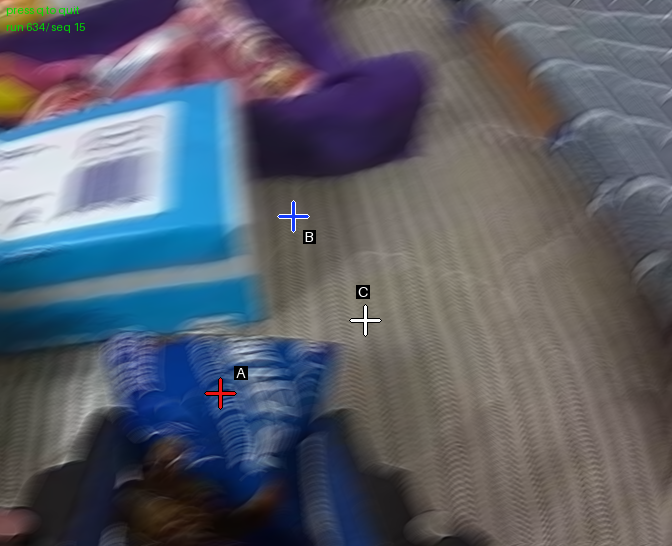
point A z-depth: 107 mm.
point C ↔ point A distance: 100 mm.
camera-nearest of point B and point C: Point C.
